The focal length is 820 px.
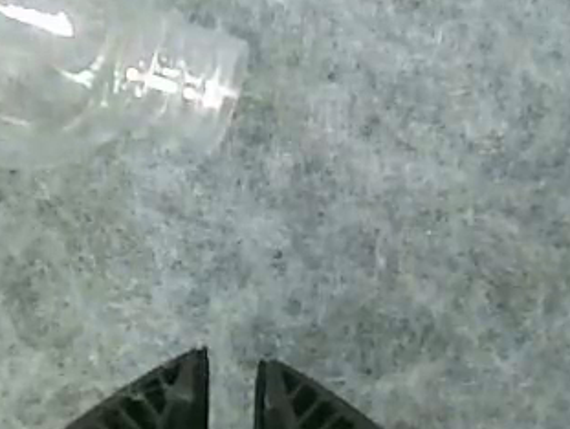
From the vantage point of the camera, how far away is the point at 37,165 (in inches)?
5.84

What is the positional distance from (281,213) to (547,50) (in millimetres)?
58

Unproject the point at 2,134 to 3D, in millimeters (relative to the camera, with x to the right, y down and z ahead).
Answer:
(-50, -14, 149)

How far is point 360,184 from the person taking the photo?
0.150 metres

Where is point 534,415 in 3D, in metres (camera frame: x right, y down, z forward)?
(0.044, 0.035, 0.145)

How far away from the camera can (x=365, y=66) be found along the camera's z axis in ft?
0.503

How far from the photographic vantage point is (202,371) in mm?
127

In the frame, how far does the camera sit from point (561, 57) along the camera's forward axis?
155mm

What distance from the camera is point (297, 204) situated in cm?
14.9

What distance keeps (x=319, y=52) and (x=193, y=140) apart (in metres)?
0.029

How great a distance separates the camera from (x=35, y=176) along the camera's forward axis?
148 millimetres

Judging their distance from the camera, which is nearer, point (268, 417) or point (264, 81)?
point (268, 417)

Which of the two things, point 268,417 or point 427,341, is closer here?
point 268,417

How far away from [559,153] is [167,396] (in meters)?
0.084

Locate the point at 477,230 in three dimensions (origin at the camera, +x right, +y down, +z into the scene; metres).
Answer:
(0.035, 0.003, 0.149)

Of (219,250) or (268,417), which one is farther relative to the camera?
(219,250)

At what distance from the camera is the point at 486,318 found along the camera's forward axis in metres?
0.147

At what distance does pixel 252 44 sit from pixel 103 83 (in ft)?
0.092

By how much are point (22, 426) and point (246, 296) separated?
44mm

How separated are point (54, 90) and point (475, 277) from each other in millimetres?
83

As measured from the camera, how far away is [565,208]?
0.151 meters
